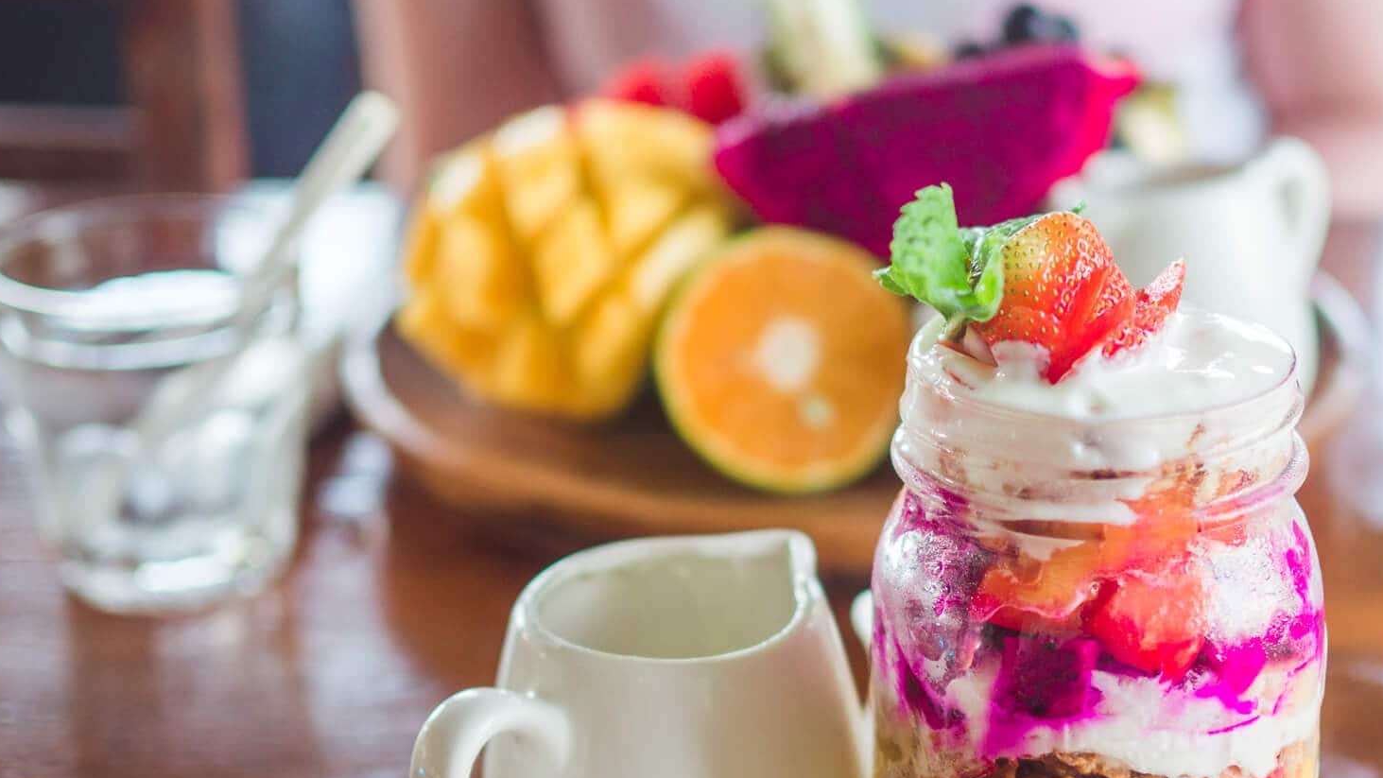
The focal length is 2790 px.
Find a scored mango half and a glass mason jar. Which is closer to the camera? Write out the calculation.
Scored mango half: pixel (560, 250), depth ≈ 68.4 cm
Glass mason jar: pixel (1097, 710), depth ≈ 46.3 cm
Depths: 46.3 < 68.4
Closer to the camera: glass mason jar
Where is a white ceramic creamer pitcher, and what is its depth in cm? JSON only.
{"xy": [660, 769], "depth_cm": 49.1}
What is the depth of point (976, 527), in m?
0.472
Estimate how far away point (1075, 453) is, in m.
0.456
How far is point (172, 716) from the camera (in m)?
0.607
